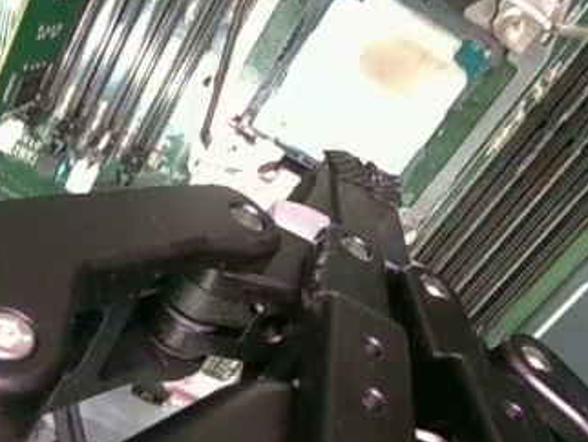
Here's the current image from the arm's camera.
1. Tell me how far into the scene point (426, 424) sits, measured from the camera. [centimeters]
10.1 centimeters
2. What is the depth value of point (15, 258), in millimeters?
78 millimeters
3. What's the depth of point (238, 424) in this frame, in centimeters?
7.7 centimeters
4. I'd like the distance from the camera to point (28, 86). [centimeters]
19.3 centimeters
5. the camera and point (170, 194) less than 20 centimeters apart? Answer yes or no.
yes
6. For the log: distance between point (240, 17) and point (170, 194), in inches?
4.1 inches
